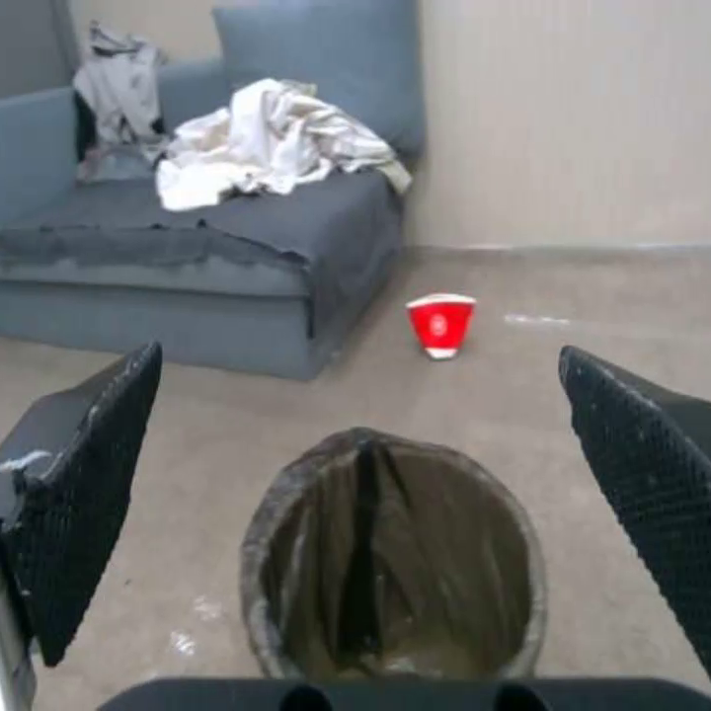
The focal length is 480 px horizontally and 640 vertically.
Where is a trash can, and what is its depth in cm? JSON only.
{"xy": [396, 563], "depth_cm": 54.9}
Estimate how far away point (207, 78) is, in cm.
161.6
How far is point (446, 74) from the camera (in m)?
1.467
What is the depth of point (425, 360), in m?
1.153
